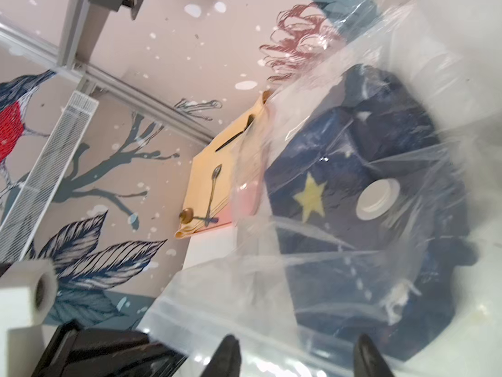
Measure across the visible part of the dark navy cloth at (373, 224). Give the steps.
True span ≈ 33.5 cm
Endpoints: (341, 80), (404, 359)
Span in pixels = √((404 - 341)² + (359 - 80)²) = 286 px
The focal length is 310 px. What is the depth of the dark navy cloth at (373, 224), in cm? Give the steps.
Distance from the camera = focal length × true span / span in pixels = 310 × 33.5 / 286 = 36.3 cm
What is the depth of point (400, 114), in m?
0.379
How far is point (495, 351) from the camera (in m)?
0.252
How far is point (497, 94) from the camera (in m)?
0.322
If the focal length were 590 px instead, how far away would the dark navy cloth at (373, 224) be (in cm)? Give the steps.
Distance from the camera = focal length × true span / span in pixels = 590 × 33.5 / 286 = 69.1 cm
